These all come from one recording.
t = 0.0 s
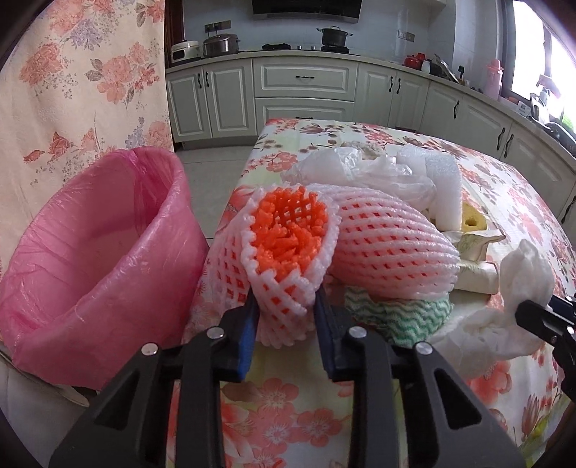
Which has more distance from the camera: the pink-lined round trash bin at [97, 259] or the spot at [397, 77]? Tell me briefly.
It's the spot at [397, 77].

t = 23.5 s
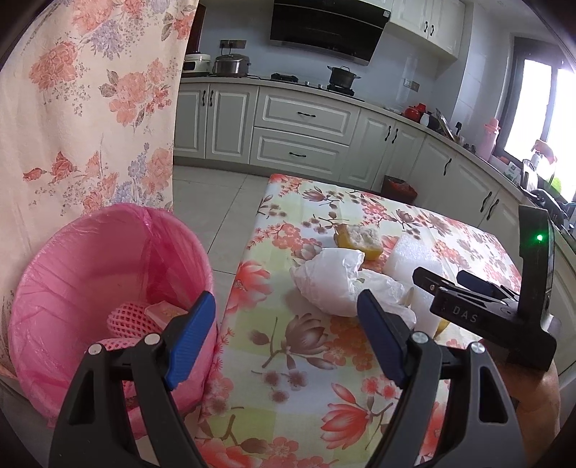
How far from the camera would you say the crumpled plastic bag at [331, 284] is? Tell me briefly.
209 millimetres or so.

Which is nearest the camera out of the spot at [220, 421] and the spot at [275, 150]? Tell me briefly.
It's the spot at [220, 421].

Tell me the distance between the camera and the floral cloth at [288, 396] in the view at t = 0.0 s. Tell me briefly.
Approximately 116 millimetres.

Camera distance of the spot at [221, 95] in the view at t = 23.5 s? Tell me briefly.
1325 millimetres, roughly.

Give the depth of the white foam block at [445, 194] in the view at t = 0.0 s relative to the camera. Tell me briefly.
Estimated at 143 millimetres.

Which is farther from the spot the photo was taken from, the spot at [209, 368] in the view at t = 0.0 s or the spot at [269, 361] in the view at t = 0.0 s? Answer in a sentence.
The spot at [269, 361] in the view at t = 0.0 s is more distant.

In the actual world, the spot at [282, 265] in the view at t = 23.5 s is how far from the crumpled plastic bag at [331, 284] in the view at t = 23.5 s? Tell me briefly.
Approximately 94 millimetres.

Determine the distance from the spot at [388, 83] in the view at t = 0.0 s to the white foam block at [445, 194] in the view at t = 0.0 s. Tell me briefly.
Looks like 1610 millimetres.

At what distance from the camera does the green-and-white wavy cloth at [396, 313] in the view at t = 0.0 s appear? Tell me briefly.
Approximately 119 millimetres.

